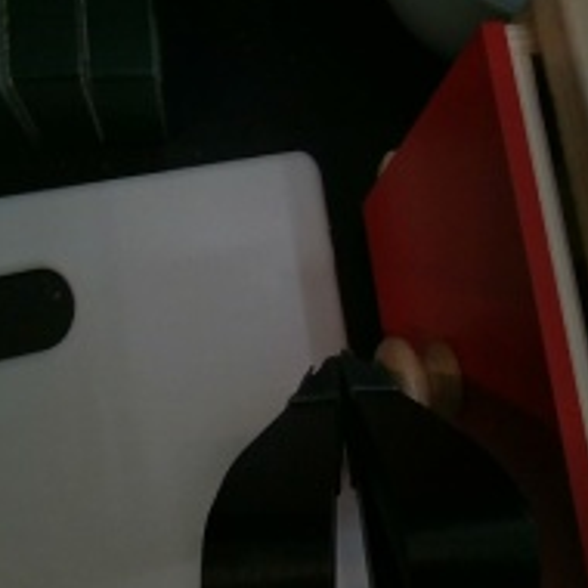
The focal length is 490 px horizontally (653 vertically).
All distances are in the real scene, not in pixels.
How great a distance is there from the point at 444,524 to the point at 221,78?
179mm

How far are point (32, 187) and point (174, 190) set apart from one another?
5.3 cm

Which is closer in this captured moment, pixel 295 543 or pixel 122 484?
pixel 295 543

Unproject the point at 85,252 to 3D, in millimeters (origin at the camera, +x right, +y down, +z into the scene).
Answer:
(-80, -12, 188)

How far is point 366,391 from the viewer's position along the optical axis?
4.42 inches

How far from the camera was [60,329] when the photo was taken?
7.14 inches

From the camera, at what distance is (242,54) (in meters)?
0.22

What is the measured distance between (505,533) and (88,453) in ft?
0.49

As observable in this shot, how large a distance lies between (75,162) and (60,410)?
72mm

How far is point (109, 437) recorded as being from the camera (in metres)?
0.18

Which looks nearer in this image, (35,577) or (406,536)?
(406,536)

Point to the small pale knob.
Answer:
[416,385]

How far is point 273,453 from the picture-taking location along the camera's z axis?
0.297 feet

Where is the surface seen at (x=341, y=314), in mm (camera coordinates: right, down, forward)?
(20, 6, 201)

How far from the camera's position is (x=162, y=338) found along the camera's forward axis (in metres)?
0.19

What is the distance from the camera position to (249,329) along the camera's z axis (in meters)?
0.19

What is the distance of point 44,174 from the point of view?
7.53 inches
